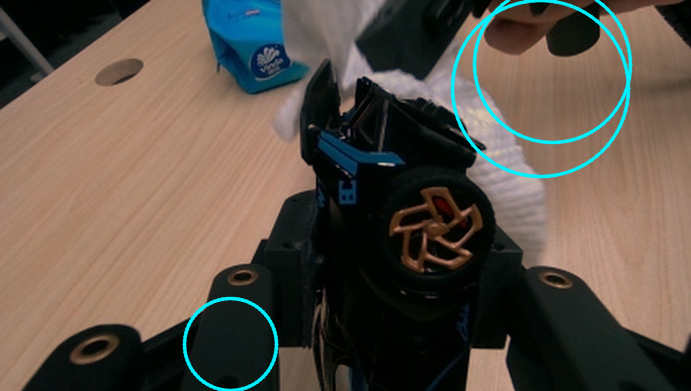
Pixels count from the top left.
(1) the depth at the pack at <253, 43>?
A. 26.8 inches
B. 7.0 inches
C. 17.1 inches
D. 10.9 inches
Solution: D
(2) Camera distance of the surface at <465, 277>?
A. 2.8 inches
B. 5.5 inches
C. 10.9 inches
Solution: A
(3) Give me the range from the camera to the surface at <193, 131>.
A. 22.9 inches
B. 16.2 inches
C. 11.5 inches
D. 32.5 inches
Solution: C
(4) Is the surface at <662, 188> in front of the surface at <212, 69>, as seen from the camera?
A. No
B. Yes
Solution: B
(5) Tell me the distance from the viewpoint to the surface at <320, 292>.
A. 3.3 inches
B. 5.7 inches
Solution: A
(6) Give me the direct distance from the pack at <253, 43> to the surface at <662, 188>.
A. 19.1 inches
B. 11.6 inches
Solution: B
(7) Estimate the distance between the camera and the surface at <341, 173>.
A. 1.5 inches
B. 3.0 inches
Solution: B
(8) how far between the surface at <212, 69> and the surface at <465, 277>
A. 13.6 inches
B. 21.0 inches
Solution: A
